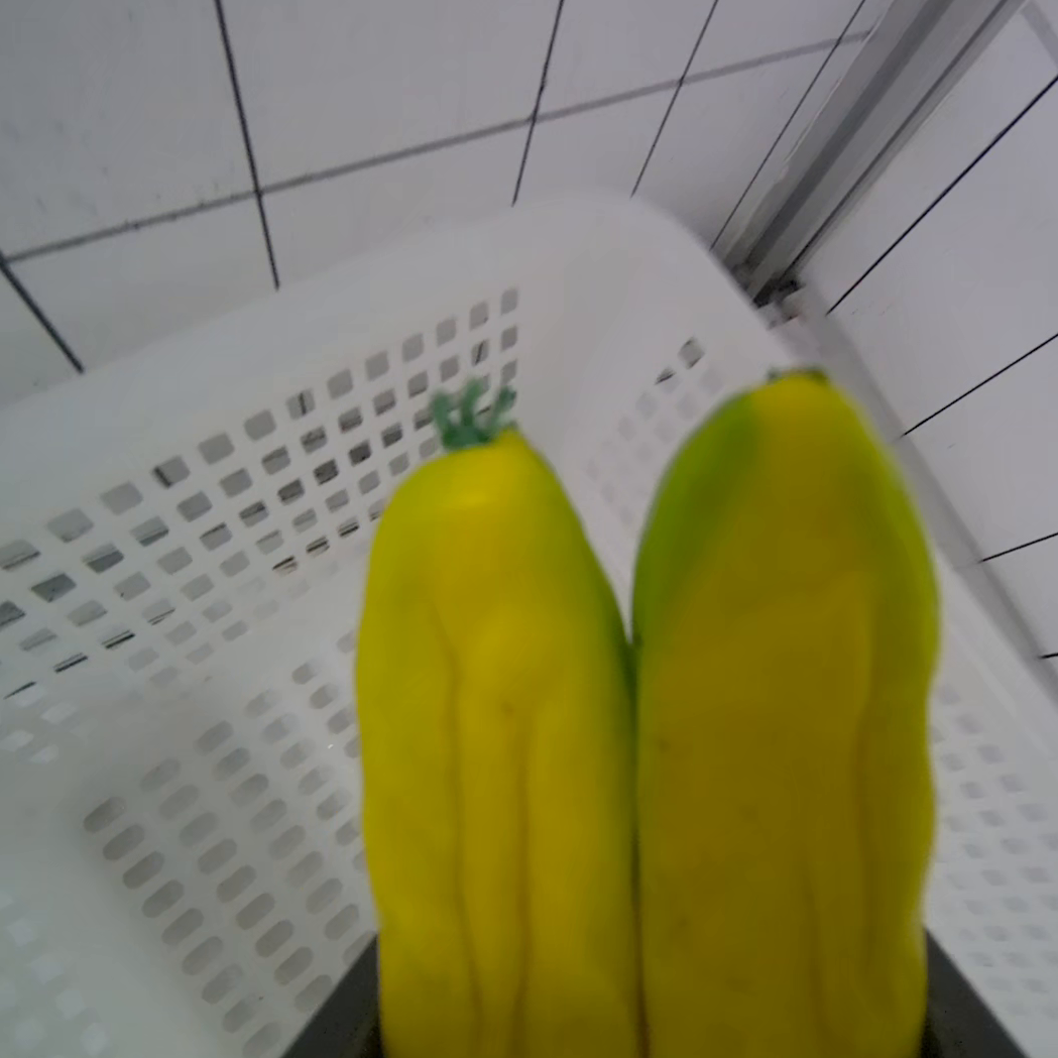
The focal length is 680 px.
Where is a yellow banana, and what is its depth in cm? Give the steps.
Pixel: (491, 667)
Endpoints: (363, 768), (631, 758)
Apparent size = √((631 − 363)² + (768 − 758)²) = 268 px
Physical size ≈ 2.8 cm
Distance = focal length × physical size ÷ apparent size = 680 × 2.8 ÷ 268 = 7.1 cm
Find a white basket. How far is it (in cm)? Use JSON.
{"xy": [1, 880], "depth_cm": 18.4}
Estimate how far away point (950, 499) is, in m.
0.38
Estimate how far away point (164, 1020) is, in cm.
18.9
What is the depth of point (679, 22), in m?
0.21
